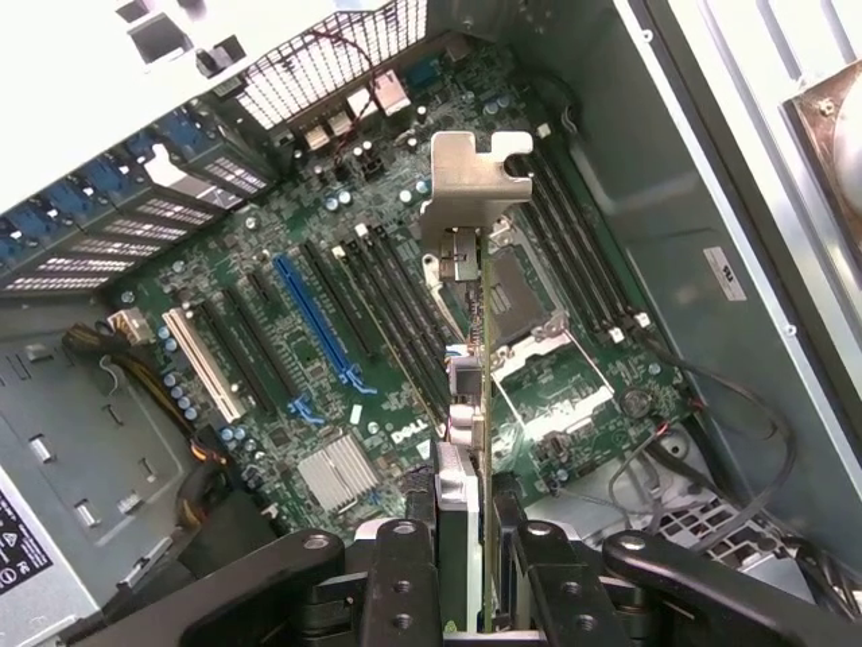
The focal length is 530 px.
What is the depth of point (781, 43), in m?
0.379
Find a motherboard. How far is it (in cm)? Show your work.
Pixel: (303, 317)
Opposite edges: (221, 439), (596, 209)
Size in the image = √((596 − 221)² + (439 − 209)²) = 440 px
Actual size ≈ 30.5 cm
Depth = focal length × actual size ÷ size in the image = 530 × 30.5 ÷ 440 = 36.7 cm
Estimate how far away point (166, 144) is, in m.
0.248
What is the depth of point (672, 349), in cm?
37.3
